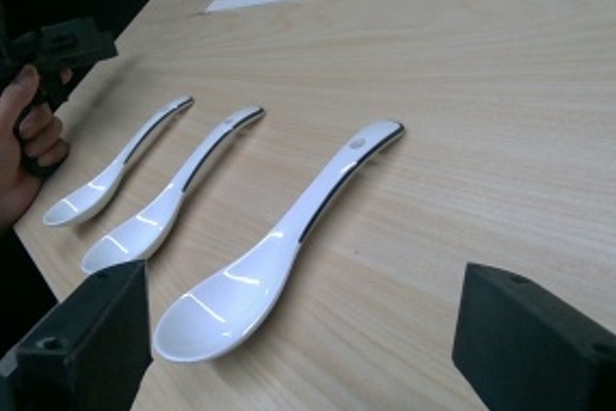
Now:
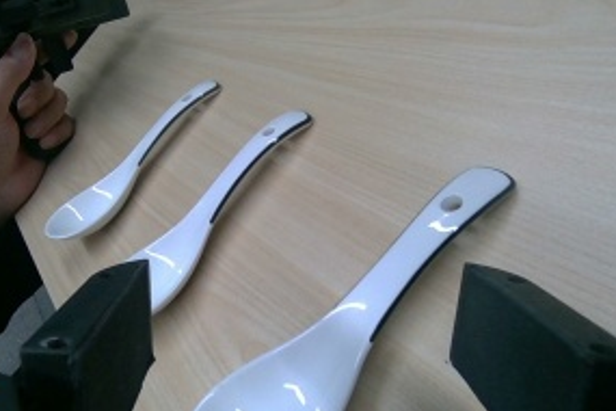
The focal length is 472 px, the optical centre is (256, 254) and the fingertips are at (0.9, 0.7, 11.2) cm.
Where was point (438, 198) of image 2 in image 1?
[348, 142]
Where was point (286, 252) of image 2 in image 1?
[241, 205]
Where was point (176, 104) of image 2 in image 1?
[155, 115]
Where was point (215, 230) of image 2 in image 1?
[186, 200]
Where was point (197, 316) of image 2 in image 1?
[171, 264]
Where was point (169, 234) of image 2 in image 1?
[148, 208]
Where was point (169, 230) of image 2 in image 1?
[148, 205]
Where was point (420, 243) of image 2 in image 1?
[333, 174]
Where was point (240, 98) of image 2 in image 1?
[209, 106]
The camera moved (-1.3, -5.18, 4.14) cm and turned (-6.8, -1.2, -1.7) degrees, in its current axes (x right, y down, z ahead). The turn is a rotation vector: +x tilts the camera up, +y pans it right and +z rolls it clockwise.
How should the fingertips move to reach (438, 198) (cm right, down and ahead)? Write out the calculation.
Same point in image 1: (348, 142)
Lens distortion: small
Without the rotation = (348, 142) rotated by (6.8, 1.2, 1.7) degrees = (366, 83)
Parallax in y = 83 - 198 = -115 px
Pixels from centre = 83 - 254 = -171 px
Depth = (focal length * move down - pixels from centre * move ahead) / parallax = (472 * (-5.18) - (-171) * 4.14) / (-115) = (-2444.96 - (-707.94)) / (-115) = -1737.02 / (-115) = 15.1 cm
Right of the camera = (x - centre x) * depth / focal length = (438 - 256) * 15.1 / 472 = 5.8 cm
Down from the camera = (y - centre y) * depth / focal length = (198 - 254) * 15.1 / 472 = -1.8 cm
Offset = (right, down, depth) - fingertips = (5.8, -1.8, 15.1) - (0.9, 0.7, 11.2) = (4.9, -2.5, 3.9) cm
Between the fingers? no
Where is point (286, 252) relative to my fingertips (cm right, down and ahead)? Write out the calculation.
Same point in image 1: (241, 205)
Lens distortion: small
Without the rotation = (241, 205) rotated by (6.8, 1.2, 1.7) degrees = (253, 147)
Parallax in y = 147 - 252 = -105 px
Pixels from centre = 147 - 254 = -107 px
Depth = (focal length * move down - pixels from centre * move ahead) / parallax = (472 * (-5.18) - (-107) * 4.14) / (-105) = (-2444.96 - (-442.98)) / (-105) = -2001.98 / (-105) = 19.1 cm
Right of the camera = (x - centre x) * depth / focal length = (286 - 256) * 19.1 / 472 = 1.2 cm
Down from the camera = (y - centre y) * depth / focal length = (252 - 254) * 19.1 / 472 = -0.1 cm
Offset = (right, down, depth) - fingertips = (1.2, -0.1, 19.1) - (0.9, 0.7, 11.2) = (0.3, -0.8, 7.9) cm
Between the fingers? no
